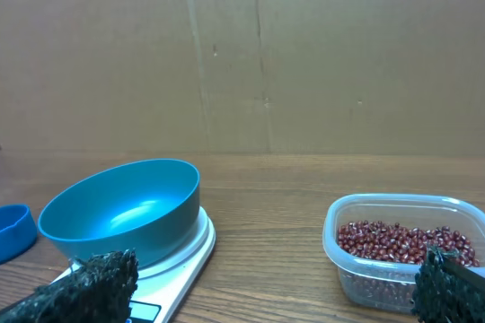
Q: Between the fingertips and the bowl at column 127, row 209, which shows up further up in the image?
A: the bowl at column 127, row 209
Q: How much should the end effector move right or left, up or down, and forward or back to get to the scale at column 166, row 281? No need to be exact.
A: 123 mm left / 177 mm down / 156 mm forward
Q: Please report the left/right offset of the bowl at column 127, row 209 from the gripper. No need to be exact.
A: 210 mm left
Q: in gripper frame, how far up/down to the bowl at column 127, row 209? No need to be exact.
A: 154 mm down
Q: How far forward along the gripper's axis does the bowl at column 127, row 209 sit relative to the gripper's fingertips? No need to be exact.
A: around 258 mm
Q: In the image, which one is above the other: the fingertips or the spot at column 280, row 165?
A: the spot at column 280, row 165
